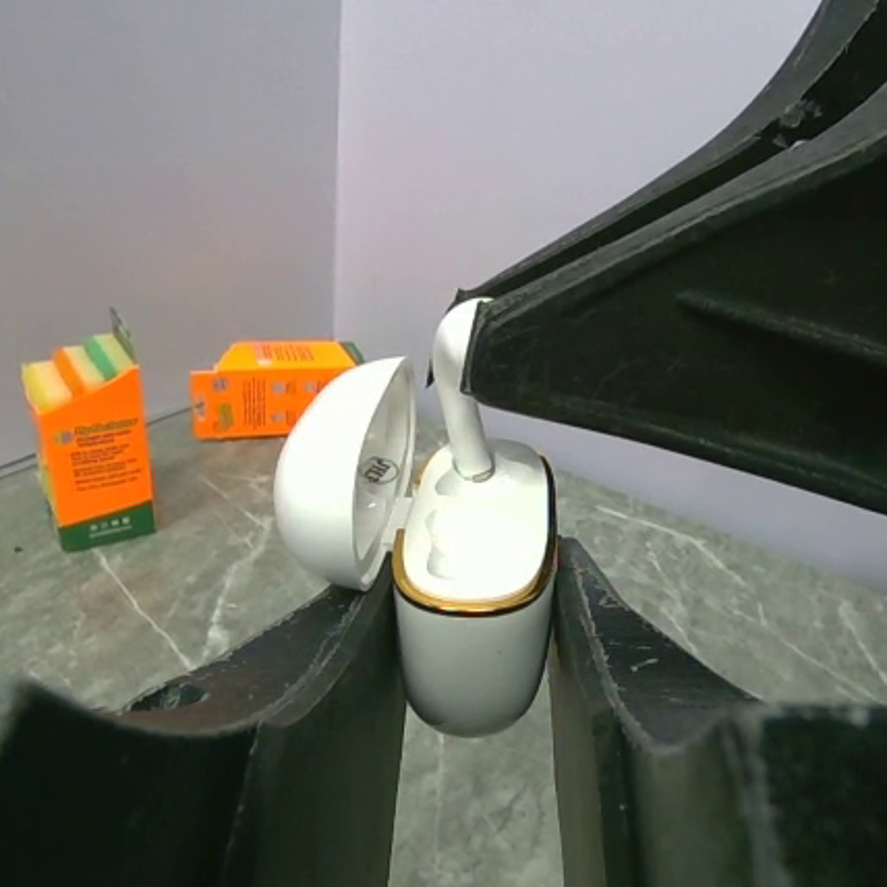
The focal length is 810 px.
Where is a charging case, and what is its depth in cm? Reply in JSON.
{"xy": [471, 544], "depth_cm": 11.5}
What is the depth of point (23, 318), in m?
0.665
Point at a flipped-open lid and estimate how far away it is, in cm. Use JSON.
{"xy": [342, 471], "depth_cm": 10.4}
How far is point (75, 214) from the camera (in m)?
0.668
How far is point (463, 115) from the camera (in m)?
0.772
